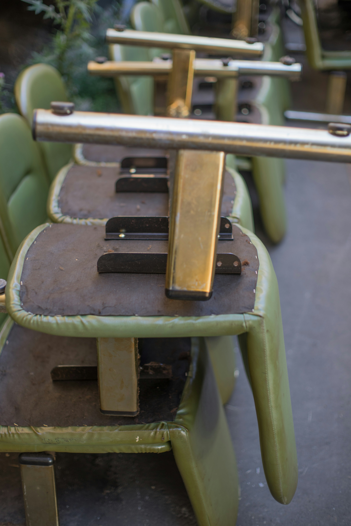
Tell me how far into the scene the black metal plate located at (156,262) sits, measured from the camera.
110.1 centimeters
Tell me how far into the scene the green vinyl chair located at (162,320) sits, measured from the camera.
102.6 centimeters
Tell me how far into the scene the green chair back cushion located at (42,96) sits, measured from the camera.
170.4 centimeters
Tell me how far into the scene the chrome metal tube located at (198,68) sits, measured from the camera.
164.1 centimeters
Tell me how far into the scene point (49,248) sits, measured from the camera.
114.8 centimeters
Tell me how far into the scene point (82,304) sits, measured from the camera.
104.6 centimeters
